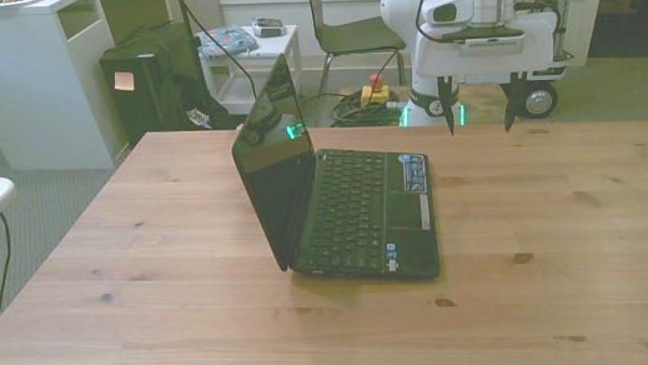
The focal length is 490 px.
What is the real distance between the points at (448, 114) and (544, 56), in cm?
15.7
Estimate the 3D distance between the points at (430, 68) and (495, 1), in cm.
12.6
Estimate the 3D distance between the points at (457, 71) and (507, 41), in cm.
7.9
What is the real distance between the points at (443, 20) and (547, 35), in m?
0.149
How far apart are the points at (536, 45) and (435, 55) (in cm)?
14.1
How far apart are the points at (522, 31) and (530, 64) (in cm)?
4.9
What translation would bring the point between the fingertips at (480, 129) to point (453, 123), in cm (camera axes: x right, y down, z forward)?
-4.4, -0.9, -1.5
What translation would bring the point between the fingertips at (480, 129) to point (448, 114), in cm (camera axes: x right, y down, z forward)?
-5.3, -2.1, -2.1
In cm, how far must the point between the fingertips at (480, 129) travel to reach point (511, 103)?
6.3
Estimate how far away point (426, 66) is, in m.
0.704
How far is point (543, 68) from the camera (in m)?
0.699
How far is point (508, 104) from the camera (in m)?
0.735
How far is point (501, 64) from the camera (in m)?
0.698
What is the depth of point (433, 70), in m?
0.706
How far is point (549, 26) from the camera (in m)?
0.672
